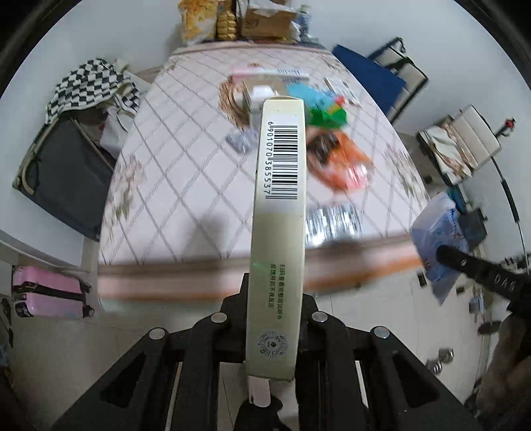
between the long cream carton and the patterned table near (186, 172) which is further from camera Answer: the patterned table
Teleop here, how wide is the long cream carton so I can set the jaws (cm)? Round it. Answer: 2 centimetres
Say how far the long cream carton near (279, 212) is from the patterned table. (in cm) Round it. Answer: 33 centimetres
